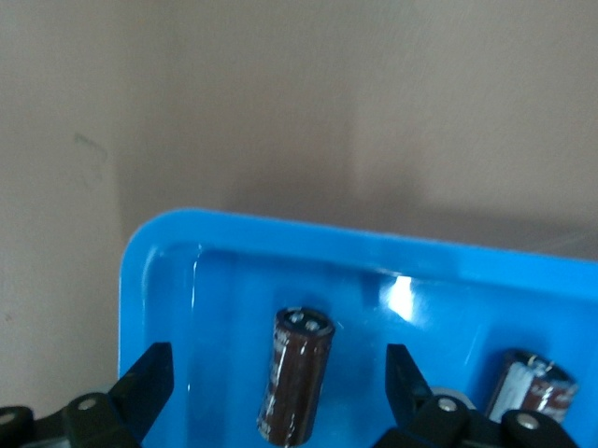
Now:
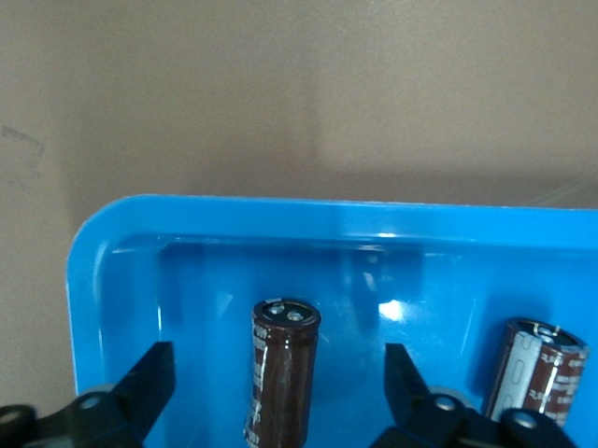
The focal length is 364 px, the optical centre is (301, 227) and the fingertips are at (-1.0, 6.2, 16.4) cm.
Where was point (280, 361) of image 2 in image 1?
[295, 363]
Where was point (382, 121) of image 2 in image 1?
[409, 159]
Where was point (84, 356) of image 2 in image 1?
[129, 339]
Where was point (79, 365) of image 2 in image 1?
[123, 347]
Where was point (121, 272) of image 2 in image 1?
[166, 272]
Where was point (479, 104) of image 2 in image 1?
[499, 151]
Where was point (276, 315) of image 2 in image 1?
[295, 324]
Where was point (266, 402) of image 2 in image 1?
[280, 398]
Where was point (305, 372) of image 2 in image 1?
[316, 375]
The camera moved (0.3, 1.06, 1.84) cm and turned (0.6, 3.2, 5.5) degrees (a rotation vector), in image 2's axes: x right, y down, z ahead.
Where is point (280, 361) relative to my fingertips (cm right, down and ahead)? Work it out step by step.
Match in image 1: (295, 363)
Lens distortion: small
Corrected for the turn = (295, 363) rotated by (-0.6, -3.2, -5.5) degrees = (288, 368)
Disparity in x = 288 - 280 = 8 px, too small to triangulate
Estimated depth ≈ 14.1 cm
Right of the camera = (x - centre x) × depth / focal length = (280 - 301) × 14.1 / 364 = -0.8 cm
Down from the camera = (y - centre y) × depth / focal length = (361 - 227) × 14.1 / 364 = 5.2 cm
Offset = (right, down, depth) - fingertips = (-0.8, 5.2, 14.1) - (-1.0, 6.2, 16.4) = (0.2, -1.0, -2.3) cm
Between the fingers? maybe
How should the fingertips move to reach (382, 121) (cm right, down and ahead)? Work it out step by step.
Match in image 1: (409, 159)
Lens distortion: small
Corrected for the turn = (409, 159) rotated by (-0.6, -3.2, -5.5) degrees = (380, 155)
Disparity in y = 155 - 121 = 34 px
Pixels from centre = 155 - 227 = -72 px
Depth = (focal length × move down - pixels from centre × move ahead) / disparity = (364 × 1.06 - (-72) × 1.84) / 34 = (385.84 - (-132.48)) / 34 = 518.32 / 34 = 15.2 cm
Right of the camera = (x - centre x) × depth / focal length = (382 - 301) × 15.2 / 364 = 3.4 cm
Down from the camera = (y - centre y) × depth / focal length = (121 - 227) × 15.2 / 364 = -4.4 cm
Offset = (right, down, depth) - fingertips = (3.4, -4.4, 15.2) - (-1.0, 6.2, 16.4) = (4.4, -10.6, -1.2) cm
Between the fingers? no
